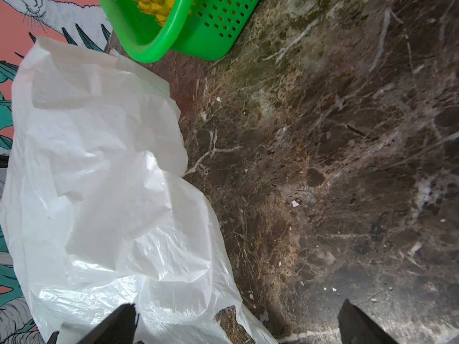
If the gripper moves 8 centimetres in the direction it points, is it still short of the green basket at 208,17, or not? yes
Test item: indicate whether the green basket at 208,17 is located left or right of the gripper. left
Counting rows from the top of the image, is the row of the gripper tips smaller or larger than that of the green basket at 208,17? larger
